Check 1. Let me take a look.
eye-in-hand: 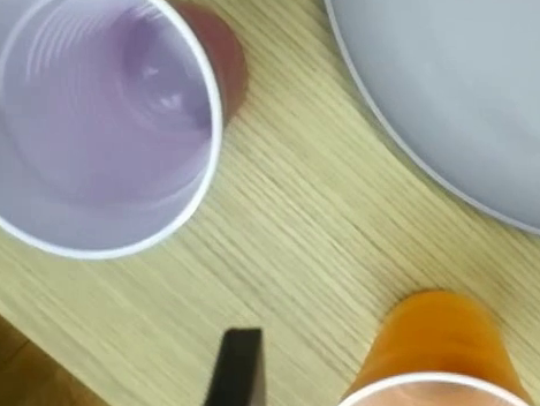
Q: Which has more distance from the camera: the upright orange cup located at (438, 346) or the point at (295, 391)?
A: the point at (295, 391)
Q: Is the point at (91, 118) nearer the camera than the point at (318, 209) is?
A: yep
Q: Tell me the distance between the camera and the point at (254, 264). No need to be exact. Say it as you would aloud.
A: sixteen inches
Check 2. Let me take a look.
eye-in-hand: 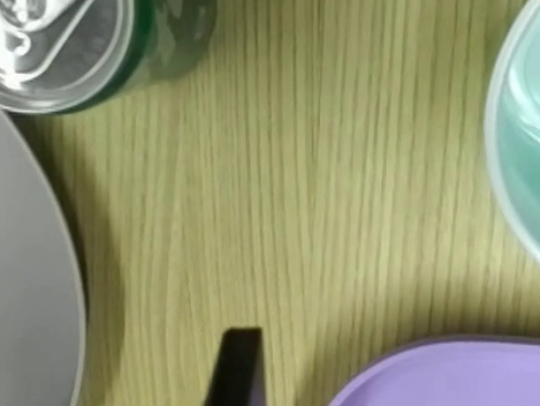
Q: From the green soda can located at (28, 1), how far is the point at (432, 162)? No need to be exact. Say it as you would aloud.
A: six inches
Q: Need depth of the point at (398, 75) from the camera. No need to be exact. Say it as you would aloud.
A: twelve inches
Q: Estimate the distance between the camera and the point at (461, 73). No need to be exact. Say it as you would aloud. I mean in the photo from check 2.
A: twelve inches
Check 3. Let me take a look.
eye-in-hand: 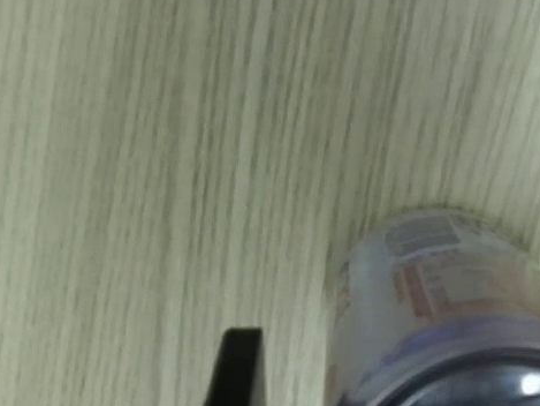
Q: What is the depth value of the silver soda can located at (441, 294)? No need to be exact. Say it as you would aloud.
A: six inches
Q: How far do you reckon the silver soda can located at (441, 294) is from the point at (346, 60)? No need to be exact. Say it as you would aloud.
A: three inches
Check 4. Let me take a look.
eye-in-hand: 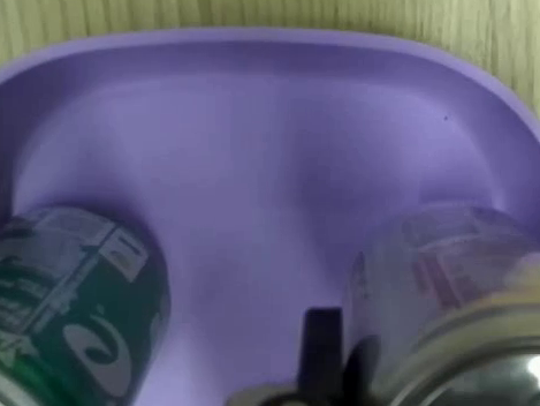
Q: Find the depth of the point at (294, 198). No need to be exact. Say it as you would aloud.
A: ten inches
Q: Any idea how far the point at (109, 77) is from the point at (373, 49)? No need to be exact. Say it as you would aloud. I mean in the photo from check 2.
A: five inches
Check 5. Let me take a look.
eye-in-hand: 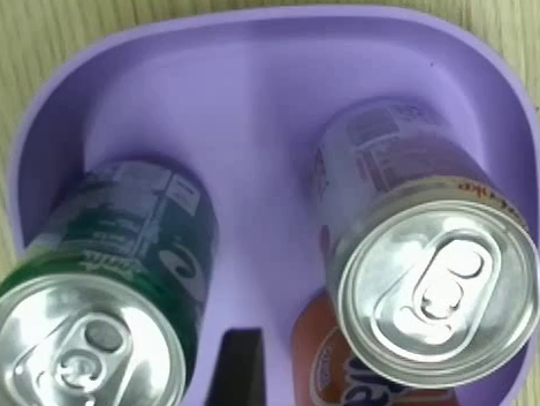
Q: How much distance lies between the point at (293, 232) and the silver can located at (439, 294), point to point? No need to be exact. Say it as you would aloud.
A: four inches
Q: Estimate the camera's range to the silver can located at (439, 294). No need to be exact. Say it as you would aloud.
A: eight inches
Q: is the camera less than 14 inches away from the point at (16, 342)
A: yep
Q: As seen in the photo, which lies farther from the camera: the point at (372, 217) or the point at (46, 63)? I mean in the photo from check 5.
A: the point at (46, 63)
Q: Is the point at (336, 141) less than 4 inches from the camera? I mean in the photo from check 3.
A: nope
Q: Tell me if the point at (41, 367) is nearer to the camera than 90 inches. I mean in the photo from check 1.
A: yep
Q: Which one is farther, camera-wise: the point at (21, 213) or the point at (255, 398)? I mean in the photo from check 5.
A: the point at (21, 213)
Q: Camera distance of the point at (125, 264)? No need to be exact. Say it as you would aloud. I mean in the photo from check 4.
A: nine inches
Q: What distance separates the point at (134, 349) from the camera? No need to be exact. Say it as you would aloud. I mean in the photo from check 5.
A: nine inches
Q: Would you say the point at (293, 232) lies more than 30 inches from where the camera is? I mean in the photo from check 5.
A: nope
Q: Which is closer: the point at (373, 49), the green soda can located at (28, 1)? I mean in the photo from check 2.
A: the green soda can located at (28, 1)
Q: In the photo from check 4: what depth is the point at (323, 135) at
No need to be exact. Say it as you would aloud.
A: ten inches
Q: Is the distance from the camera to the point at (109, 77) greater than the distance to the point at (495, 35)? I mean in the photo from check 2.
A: nope
